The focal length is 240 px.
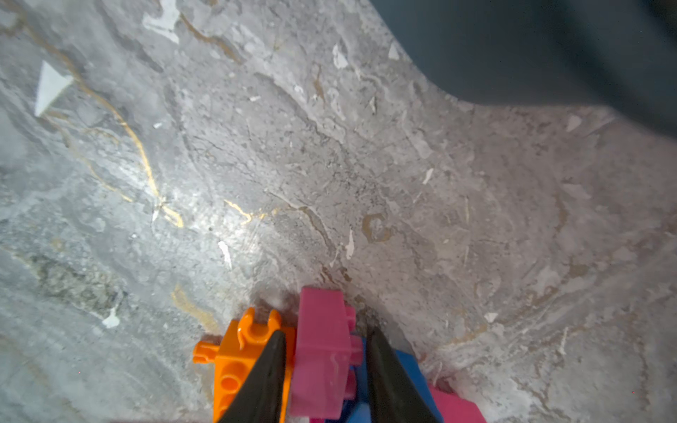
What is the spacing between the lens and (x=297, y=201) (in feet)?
0.322

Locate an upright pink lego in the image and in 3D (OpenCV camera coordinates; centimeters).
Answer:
(318, 366), at (-0.1, 5.0, 8.0)

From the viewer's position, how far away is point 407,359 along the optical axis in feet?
0.387

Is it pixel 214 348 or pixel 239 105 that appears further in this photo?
pixel 214 348

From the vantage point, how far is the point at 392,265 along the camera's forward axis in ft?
0.352

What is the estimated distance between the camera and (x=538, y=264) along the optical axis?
0.109 m

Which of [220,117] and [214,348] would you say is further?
[214,348]

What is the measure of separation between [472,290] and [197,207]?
0.129m

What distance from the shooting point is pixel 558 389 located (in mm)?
131

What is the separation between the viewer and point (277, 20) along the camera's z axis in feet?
0.265

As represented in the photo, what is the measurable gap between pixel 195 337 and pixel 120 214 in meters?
0.063

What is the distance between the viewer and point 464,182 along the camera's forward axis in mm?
98

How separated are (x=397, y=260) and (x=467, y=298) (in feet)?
0.135

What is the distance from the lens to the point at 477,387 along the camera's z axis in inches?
5.09

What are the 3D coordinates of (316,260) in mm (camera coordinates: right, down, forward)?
(-2, 22, 106)

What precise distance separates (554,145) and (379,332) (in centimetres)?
9.8

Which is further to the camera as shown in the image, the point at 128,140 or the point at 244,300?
the point at 244,300

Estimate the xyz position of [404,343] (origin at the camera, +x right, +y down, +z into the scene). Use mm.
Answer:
(42, 64, 120)
